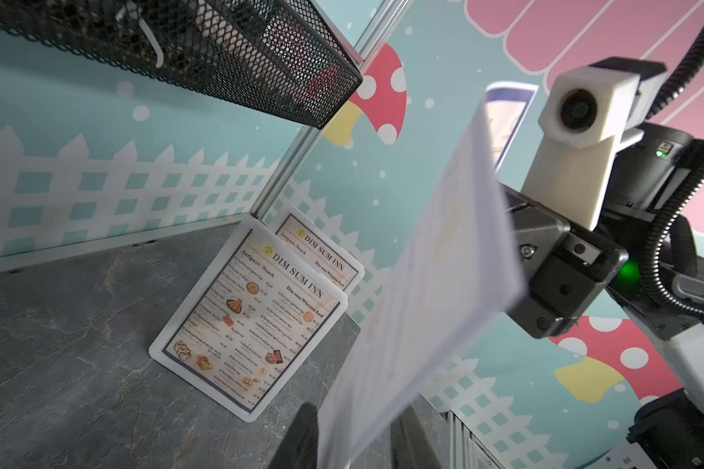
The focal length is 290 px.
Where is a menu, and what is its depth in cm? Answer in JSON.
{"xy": [240, 337], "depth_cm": 38.5}
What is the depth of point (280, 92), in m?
0.283
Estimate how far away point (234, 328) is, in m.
0.383
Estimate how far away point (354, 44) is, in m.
0.638
